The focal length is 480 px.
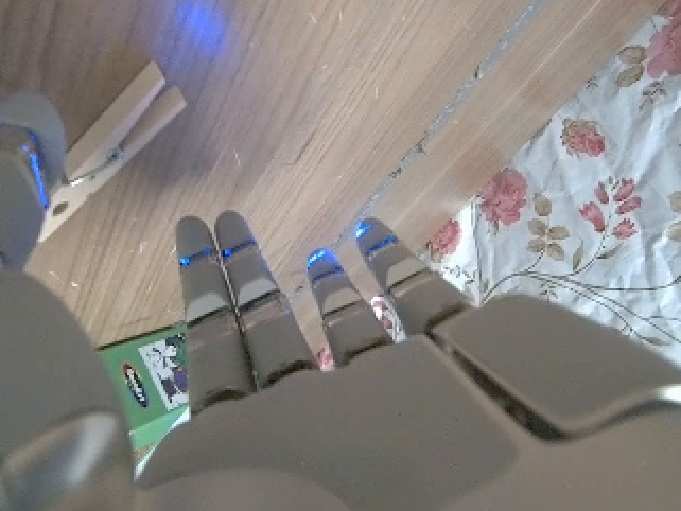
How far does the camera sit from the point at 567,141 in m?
0.554

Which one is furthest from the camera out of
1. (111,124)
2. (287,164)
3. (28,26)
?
(287,164)

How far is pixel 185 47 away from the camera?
6.20 inches

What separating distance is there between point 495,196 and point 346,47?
17.01 inches

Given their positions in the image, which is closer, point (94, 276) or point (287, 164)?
point (94, 276)

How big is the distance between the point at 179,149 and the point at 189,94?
2.7cm

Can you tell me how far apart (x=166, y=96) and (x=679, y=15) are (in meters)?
0.517

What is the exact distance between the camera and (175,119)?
179mm

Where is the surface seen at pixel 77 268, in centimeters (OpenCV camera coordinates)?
(-12.3, 0.6, 20.7)

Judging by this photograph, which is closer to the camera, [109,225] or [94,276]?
[109,225]

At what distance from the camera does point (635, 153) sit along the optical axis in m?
0.518

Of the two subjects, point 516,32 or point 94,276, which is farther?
point 516,32

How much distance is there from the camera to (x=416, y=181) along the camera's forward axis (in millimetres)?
429

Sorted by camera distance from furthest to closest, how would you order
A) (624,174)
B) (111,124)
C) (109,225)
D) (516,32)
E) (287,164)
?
1. (624,174)
2. (516,32)
3. (287,164)
4. (109,225)
5. (111,124)

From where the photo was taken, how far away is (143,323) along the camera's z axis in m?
0.293

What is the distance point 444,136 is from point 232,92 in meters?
0.235

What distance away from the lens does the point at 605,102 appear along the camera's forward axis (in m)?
0.529

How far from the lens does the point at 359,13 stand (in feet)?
0.677

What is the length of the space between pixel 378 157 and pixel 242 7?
0.186m

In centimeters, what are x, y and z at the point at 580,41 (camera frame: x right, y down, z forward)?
(19.1, -16.0, 41.8)

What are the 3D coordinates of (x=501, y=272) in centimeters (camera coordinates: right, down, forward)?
(19.2, 2.0, 61.6)

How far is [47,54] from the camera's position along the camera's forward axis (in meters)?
0.126

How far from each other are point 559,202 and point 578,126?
0.076 meters
